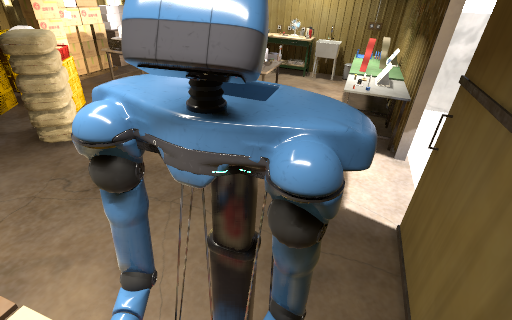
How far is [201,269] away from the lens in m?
2.076

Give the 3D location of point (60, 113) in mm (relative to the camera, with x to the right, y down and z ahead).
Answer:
(-2416, -575, 3425)

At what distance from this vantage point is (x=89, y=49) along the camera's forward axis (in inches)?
238.47

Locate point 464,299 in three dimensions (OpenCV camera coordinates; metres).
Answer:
(0.926, 0.619, 1.231)

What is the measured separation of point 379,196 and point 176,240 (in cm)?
210.6

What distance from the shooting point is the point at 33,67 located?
3.080 m

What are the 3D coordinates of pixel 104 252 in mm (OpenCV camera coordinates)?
(-1182, 722, 2163)

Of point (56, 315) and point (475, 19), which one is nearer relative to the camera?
point (56, 315)

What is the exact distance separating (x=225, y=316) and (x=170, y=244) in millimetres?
1318

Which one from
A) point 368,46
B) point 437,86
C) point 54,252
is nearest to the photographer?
point 54,252

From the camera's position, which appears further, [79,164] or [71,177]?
[79,164]

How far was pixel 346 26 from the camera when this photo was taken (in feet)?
22.681

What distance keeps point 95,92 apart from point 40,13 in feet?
19.551

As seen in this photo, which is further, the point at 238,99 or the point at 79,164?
the point at 79,164

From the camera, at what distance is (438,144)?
2.003 metres

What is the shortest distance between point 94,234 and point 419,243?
2514 mm

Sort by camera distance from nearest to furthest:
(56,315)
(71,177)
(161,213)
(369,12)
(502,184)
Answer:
(502,184) → (56,315) → (161,213) → (71,177) → (369,12)

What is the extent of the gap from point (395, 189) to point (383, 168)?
438 millimetres

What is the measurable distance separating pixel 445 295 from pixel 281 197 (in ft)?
4.686

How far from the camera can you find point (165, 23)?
402 millimetres

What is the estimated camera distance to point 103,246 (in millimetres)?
2213

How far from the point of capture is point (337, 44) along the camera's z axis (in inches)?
259.50

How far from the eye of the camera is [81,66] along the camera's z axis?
5970 millimetres
